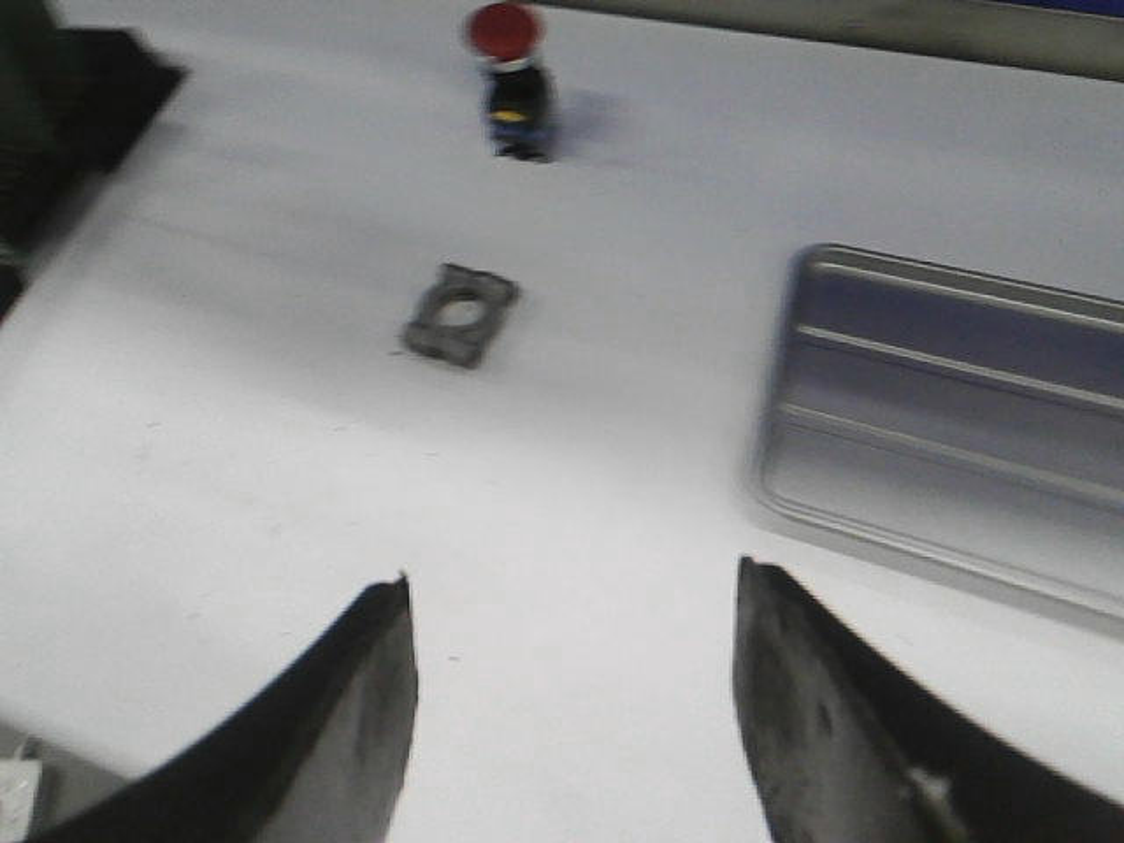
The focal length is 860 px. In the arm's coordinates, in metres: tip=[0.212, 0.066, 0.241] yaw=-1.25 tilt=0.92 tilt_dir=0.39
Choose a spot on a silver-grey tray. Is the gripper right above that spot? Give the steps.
Silver-grey tray: pixel (945, 420)
Going straight down, the gripper lands at: (646, 833)
Gap right in the picture: about 0.142 m
Gap up in the picture: about 0.157 m
Picture right, in the arm's axes = (cos(yaw), sin(yaw)) = (cos(-1.25), sin(-1.25)) = (0.315, -0.949)
Picture up, in the arm's axes = (-sin(yaw), cos(yaw)) = (0.949, 0.315)
Move = gap right * picture right + gap up * picture up = 0.142 * (0.315, -0.949) + 0.157 * (0.949, 0.315) = (0.194, -0.085) m
New position = tip + move = (0.212, 0.066) + (0.194, -0.085) = (0.406, -0.019) m
Length of the move = sqrt(0.194^2 + (-0.085)^2) = 0.212 m
Lined up (within 0.02 m)? 0.212 >= 0.02, so no
